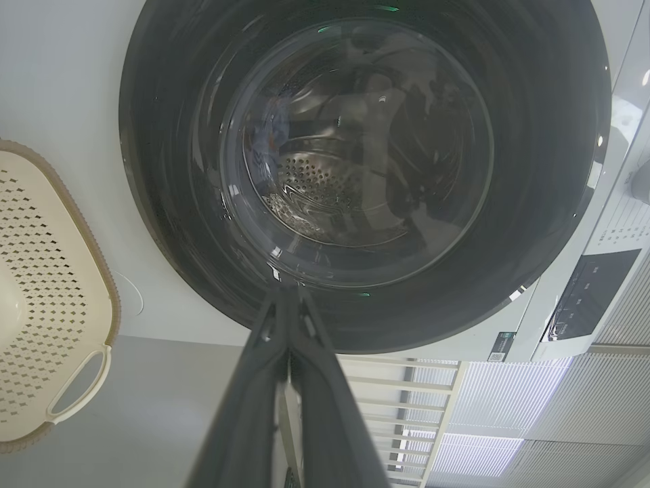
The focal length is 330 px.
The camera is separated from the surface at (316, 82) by 320 mm.
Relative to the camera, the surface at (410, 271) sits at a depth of 398 mm.
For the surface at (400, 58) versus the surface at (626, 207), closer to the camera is the surface at (400, 58).
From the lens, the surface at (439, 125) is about 327 mm away.
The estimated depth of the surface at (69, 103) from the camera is 317 mm.
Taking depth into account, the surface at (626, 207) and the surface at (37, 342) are 691 mm apart.
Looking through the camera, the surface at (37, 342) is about 385 mm away.
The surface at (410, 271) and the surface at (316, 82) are 232 mm apart.
